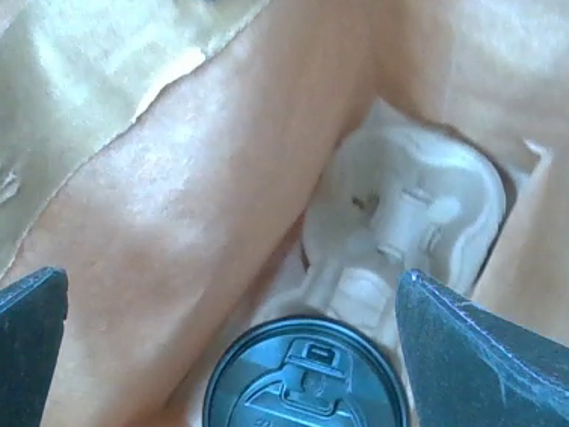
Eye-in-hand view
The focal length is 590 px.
How far is it from pixel (488, 393) over to pixel (420, 304)? [centimeters] Write numbers in words.
Answer:
four centimetres
How far off is pixel (35, 396) from whoever took this picture? [centimeters] Write numbers in words.
Answer:
thirteen centimetres
Compared with pixel (429, 349), is pixel (488, 393) farther from the camera? Write 1 for yes and 0 for no.
Answer:
0
Pixel (420, 304) is less than 30 centimetres from camera, true? Write 1 for yes and 0 for no.
Answer:
1
Determine the distance from pixel (447, 388) to pixel (35, 314). [centimeters] Write numbers in words.
Answer:
nine centimetres
